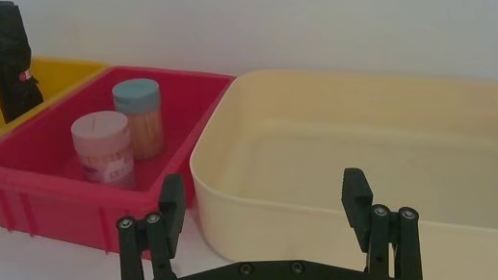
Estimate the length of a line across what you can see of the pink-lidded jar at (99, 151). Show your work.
Physical size ≈ 4.6 cm
Endpoints: (78, 154), (131, 147)
Size in pixels = √((131 − 78)² + (154 − 147)²) = 53 px
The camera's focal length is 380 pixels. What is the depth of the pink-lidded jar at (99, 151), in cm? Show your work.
Depth = focal length × physical size / size in pixels = 380 × 4.6 / 53 = 33.0 cm
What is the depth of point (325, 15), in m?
0.497
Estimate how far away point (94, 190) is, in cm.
28.2
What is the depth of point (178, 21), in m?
0.543
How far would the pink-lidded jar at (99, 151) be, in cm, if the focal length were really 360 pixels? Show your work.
Depth = focal length × physical size / size in pixels = 360 × 4.6 / 53 = 31.2 cm
